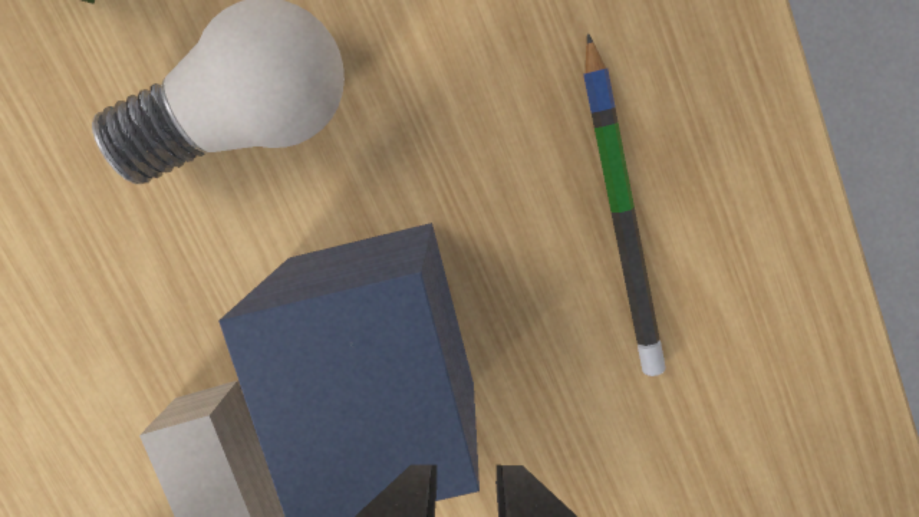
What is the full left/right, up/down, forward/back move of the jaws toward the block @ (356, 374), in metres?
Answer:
Left 0.028 metres; up 0.007 metres; forward 0.036 metres
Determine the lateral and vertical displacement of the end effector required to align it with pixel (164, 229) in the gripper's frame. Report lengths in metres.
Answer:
Left 0.108 metres; up 0.032 metres
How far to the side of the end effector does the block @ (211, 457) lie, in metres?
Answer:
Left 0.086 metres
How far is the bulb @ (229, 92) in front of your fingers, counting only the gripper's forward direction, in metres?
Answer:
0.068 metres
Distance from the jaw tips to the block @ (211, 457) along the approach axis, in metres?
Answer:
0.080 metres
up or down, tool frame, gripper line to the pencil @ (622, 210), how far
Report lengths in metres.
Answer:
Up 0.040 metres
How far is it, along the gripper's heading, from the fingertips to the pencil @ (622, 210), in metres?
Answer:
0.104 metres
